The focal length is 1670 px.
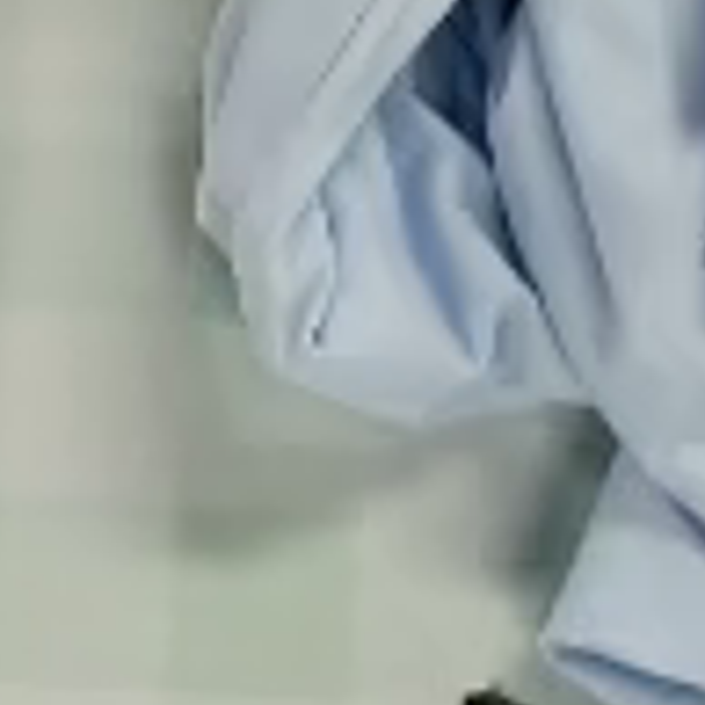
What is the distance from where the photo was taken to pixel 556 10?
33.0cm

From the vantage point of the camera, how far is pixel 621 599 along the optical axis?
0.369 m

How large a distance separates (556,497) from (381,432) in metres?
0.041

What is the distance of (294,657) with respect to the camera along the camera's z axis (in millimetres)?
361

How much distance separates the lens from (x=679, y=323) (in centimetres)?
32.9

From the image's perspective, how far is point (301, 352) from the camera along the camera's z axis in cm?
32.9

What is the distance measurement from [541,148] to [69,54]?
111 mm

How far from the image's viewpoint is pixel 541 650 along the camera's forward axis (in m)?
0.367

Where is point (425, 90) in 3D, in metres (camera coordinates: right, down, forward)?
(0.015, -0.055, 0.361)

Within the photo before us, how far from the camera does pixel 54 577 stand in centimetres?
35.5

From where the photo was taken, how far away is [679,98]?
328mm

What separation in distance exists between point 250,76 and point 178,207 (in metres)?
0.061

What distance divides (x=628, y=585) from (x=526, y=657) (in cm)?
2.7

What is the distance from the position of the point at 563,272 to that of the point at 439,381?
3.3cm

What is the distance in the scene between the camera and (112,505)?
1.181 ft

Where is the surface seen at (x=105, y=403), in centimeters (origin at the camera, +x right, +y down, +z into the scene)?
(-5.4, 1.1, 36.4)

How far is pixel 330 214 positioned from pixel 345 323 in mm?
22

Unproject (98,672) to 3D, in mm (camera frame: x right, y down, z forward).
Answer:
(-54, 69, 353)
